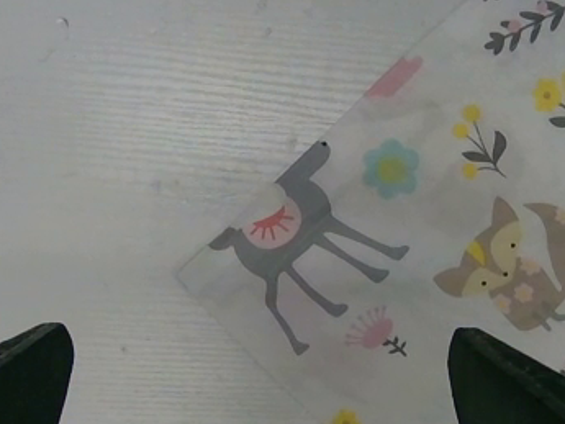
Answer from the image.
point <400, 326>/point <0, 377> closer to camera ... Point <0, 377>.
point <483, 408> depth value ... 12.3 cm.
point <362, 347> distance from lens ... 29.9 cm.
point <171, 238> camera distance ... 29.8 cm.
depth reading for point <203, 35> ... 29.3 cm.
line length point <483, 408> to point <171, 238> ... 20.0 cm.
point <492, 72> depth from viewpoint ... 29.0 cm.
